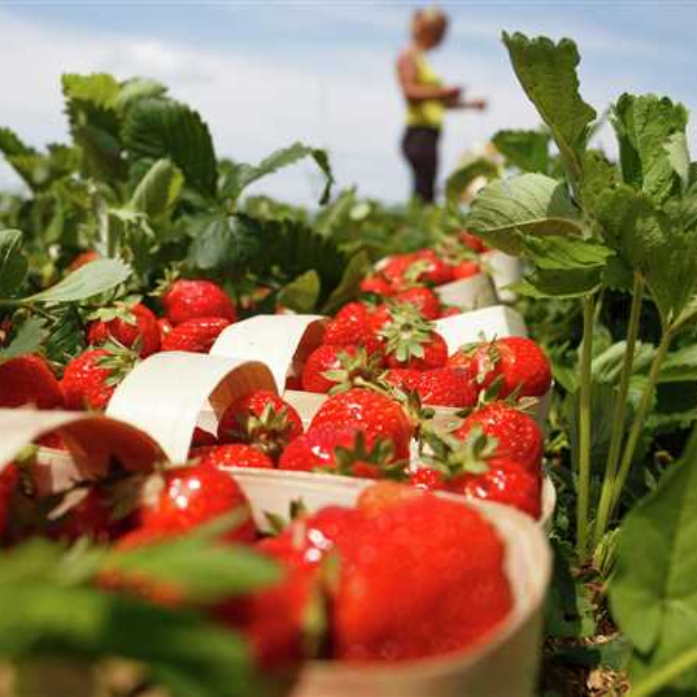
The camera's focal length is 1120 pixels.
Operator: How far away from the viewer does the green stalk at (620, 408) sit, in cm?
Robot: around 42.0 centimetres
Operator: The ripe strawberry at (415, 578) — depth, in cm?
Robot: around 26.9 centimetres
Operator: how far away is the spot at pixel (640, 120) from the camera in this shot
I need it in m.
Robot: around 0.405 metres
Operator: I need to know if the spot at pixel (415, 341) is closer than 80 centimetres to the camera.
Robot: yes
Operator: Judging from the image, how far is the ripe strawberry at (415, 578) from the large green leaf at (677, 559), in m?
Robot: around 0.084 metres
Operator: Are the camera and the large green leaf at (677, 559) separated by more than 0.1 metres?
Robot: yes
